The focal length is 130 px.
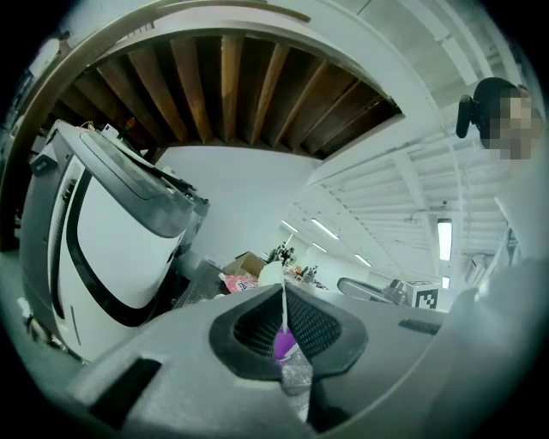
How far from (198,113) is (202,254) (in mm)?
1445

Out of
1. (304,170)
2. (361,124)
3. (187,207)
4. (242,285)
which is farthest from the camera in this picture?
(304,170)

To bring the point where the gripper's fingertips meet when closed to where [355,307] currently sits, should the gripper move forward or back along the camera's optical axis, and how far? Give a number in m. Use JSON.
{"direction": "back", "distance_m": 0.051}

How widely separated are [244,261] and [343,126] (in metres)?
1.62

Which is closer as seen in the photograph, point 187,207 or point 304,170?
point 187,207

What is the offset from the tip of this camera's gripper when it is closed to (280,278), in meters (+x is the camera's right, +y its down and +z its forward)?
(-0.008, 0.006, 0.014)

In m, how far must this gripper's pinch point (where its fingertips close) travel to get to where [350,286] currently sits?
0.17

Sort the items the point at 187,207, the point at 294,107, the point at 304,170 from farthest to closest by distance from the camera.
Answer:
the point at 304,170, the point at 294,107, the point at 187,207

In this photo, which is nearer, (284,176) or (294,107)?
(294,107)

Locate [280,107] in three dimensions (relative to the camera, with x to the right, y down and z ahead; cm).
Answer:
(0.1, -97.0, 91.6)

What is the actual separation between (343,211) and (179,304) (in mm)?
3208

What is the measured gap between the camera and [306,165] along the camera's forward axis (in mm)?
1753

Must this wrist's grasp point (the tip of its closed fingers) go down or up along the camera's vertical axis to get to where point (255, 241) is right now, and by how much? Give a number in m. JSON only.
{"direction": "down", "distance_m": 0.216}

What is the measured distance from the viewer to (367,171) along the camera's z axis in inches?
62.74

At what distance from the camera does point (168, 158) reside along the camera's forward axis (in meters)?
1.18

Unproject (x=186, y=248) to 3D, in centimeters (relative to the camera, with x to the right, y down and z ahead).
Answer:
(-86.0, 26.4, 103.4)

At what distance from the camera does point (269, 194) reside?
1.60 meters

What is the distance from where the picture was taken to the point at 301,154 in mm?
1669

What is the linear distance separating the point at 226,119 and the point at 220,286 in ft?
4.28

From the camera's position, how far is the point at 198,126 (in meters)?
0.97

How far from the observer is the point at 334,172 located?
1.71 m

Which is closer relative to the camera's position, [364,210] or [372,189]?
[372,189]

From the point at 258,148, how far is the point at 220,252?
135.2 centimetres

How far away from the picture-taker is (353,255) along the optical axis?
16.813ft

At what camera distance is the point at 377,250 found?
3574mm

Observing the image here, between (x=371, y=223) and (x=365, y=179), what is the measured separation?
1399 mm

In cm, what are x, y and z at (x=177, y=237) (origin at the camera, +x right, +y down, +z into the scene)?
(-39.7, 7.1, 42.8)
